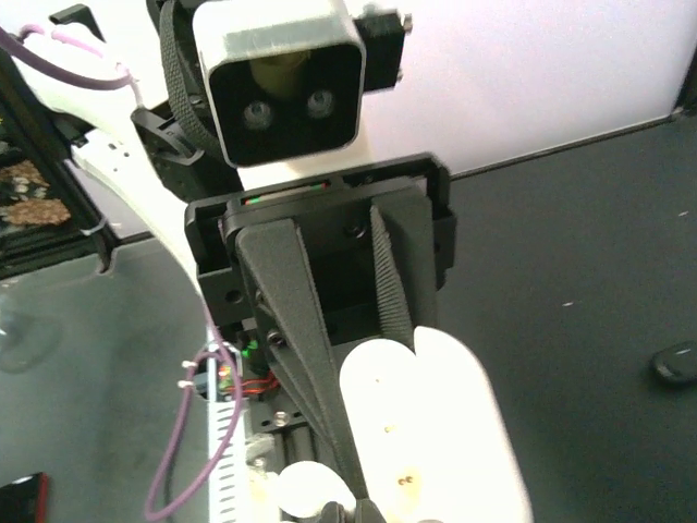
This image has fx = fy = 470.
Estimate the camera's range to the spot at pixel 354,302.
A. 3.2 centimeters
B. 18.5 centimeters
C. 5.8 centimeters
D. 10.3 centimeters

B

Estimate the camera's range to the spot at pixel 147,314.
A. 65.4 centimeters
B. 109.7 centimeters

A

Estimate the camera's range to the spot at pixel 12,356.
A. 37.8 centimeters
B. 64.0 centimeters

B

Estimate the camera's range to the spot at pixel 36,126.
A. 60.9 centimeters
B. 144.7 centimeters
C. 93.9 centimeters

A

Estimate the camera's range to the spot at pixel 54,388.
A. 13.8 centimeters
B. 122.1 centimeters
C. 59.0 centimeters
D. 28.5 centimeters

C

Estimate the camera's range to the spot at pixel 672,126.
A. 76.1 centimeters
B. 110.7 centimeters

A

